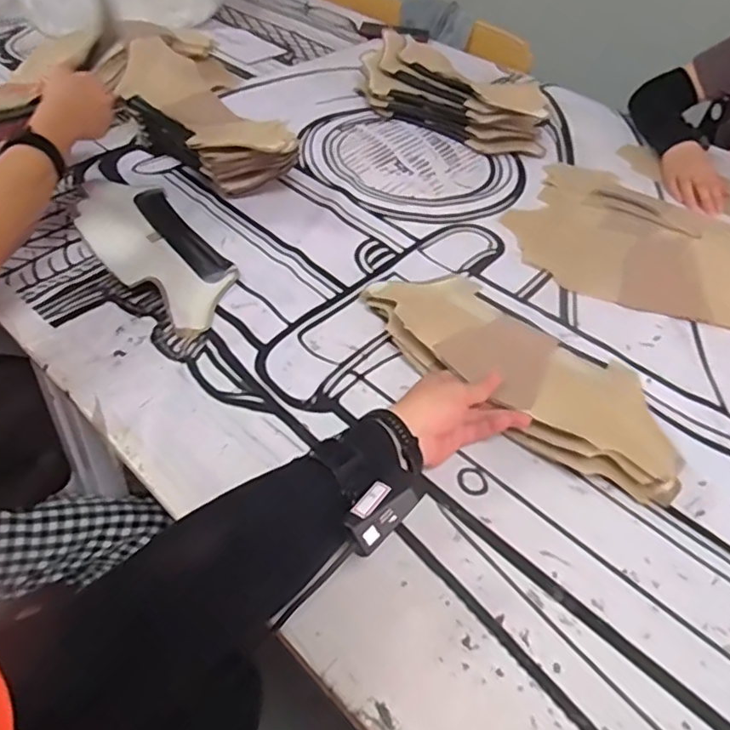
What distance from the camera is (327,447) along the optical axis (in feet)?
1.70

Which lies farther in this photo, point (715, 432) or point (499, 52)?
point (499, 52)

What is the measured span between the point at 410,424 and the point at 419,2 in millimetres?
1294

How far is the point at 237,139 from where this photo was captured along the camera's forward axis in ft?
2.64

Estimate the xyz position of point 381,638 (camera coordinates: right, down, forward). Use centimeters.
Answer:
(1.1, 21.4, 50.7)

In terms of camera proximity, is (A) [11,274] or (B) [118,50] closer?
(A) [11,274]

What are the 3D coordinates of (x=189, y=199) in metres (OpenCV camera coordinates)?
(-0.263, -0.248, 0.861)

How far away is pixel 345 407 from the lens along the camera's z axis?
65.2 cm

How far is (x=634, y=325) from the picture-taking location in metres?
0.77

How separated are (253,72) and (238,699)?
3.577 feet

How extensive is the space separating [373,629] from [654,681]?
0.728ft

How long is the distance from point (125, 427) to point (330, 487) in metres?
0.24

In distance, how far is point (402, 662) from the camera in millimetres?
499

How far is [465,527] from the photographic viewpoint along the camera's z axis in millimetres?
575

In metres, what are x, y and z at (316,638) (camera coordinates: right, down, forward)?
(-0.040, 0.211, 0.497)

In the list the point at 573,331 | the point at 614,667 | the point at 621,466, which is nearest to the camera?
the point at 614,667

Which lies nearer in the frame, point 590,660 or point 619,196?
point 590,660

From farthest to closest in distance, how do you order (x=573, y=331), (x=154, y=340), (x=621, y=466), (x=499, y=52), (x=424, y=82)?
1. (x=499, y=52)
2. (x=424, y=82)
3. (x=573, y=331)
4. (x=154, y=340)
5. (x=621, y=466)

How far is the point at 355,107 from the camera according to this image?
1109 millimetres

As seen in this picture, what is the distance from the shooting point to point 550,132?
1100mm

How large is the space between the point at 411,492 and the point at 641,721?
239mm

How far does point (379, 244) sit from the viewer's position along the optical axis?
0.84 meters

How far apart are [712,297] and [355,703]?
2.112 ft
